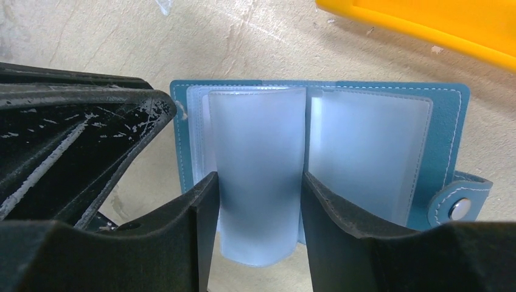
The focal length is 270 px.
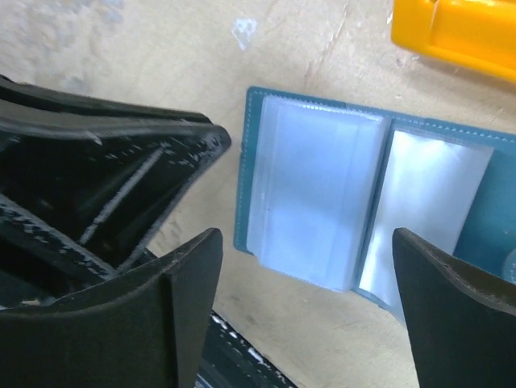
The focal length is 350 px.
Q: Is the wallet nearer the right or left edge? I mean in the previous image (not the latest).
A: right
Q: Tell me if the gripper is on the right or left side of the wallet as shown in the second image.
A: left
